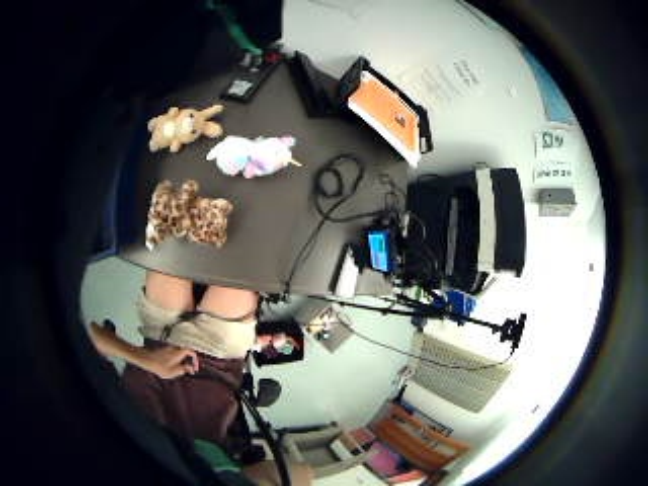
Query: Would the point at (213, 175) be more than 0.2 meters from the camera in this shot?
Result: yes
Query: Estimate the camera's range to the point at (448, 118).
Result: 0.436 meters
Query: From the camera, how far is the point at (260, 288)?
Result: 0.328 meters
